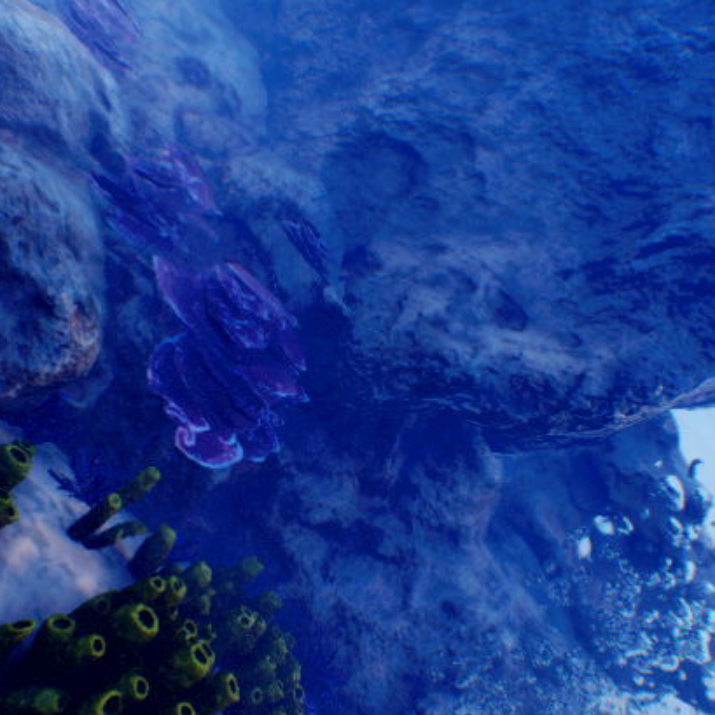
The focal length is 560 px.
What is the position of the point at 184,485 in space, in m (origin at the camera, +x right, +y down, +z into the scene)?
(-1.75, 1.30, 5.44)

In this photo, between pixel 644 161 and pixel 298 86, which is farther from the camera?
pixel 298 86

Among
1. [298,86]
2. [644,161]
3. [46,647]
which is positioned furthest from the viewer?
[298,86]

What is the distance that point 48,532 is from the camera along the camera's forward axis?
3534mm

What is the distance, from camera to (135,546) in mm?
4443

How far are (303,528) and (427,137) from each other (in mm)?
4925

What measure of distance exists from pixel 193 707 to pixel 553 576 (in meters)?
5.67

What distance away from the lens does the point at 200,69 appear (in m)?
8.75

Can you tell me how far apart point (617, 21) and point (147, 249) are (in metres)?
5.80

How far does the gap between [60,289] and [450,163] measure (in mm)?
4842

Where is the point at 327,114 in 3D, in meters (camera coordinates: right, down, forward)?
(-0.44, -3.31, 8.26)

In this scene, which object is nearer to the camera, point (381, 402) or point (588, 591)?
point (381, 402)

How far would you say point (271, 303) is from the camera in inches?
207

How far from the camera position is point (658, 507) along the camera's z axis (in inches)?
251

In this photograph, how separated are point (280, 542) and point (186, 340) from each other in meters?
2.40

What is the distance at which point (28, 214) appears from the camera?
407cm

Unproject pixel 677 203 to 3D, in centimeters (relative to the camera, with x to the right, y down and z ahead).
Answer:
(328, -153, 622)

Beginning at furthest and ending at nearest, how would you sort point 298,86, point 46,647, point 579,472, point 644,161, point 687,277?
1. point 298,86
2. point 579,472
3. point 644,161
4. point 687,277
5. point 46,647

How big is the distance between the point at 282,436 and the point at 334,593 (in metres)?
1.85

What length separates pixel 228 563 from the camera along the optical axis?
5.97 meters

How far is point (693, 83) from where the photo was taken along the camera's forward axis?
6621mm

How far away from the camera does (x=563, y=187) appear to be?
271 inches

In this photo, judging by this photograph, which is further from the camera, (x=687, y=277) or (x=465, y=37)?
(x=465, y=37)
